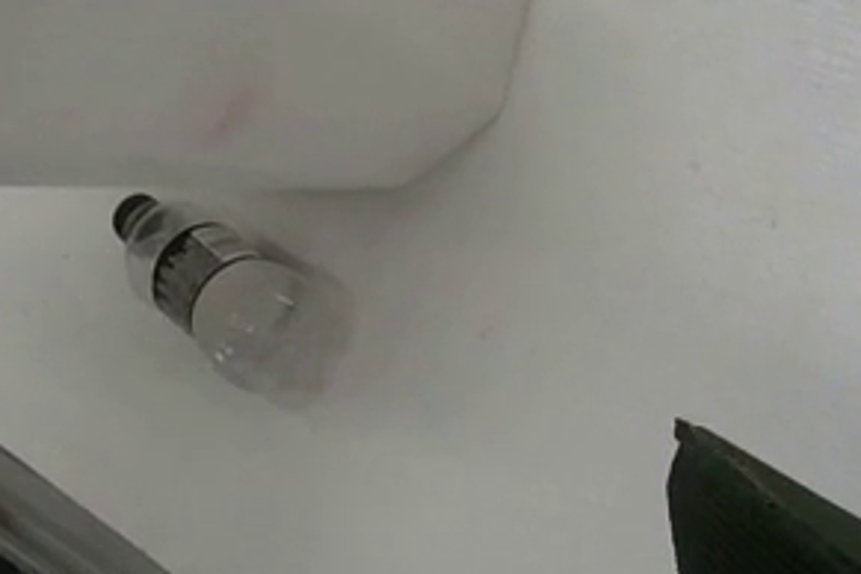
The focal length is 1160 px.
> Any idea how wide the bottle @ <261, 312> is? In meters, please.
0.06
